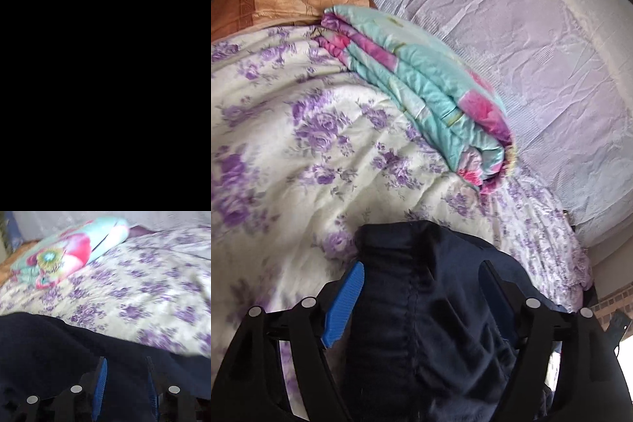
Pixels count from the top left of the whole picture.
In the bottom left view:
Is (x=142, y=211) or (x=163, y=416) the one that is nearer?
(x=163, y=416)

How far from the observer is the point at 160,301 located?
27.9cm

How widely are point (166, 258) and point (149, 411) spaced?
393 mm

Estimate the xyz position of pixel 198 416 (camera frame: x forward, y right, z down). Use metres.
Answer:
(0.055, 0.048, 0.054)

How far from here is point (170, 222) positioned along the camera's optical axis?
1.421 ft

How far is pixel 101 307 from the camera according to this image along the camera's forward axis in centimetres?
30.9

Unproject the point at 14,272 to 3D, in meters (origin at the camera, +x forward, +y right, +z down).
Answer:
(0.572, -0.420, -0.203)

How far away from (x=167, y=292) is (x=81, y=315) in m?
0.19

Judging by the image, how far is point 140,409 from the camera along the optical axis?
139mm

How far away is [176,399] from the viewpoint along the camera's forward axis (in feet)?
0.21

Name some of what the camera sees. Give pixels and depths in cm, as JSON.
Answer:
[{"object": "pants", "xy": [40, 357], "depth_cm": 20.4}]

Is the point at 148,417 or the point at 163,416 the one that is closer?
the point at 163,416

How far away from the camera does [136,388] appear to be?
0.16 meters

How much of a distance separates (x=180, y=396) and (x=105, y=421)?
0.373 ft

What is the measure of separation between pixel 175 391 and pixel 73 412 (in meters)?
0.06

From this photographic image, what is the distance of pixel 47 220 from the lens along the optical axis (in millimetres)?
746

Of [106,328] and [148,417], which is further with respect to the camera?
[106,328]

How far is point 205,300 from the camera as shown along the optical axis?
0.25 meters
